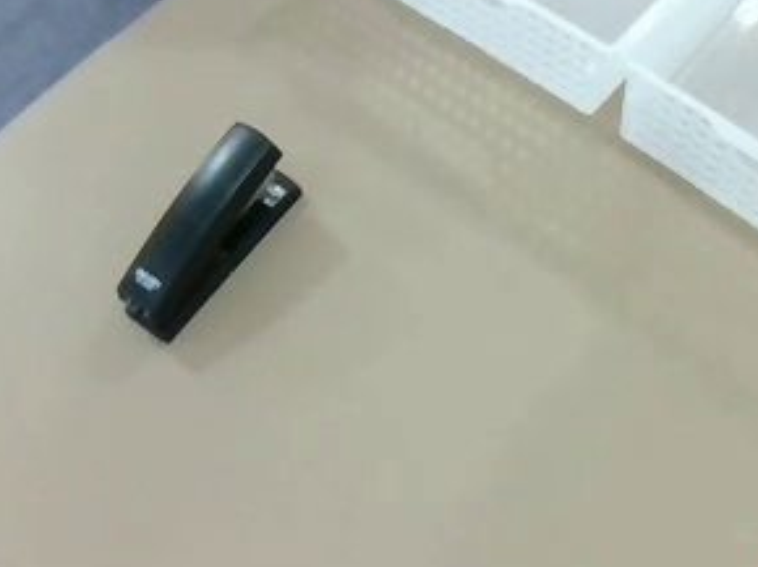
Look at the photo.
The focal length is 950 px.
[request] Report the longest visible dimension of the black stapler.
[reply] 11.5 cm.
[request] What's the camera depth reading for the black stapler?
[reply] 48.7 cm.
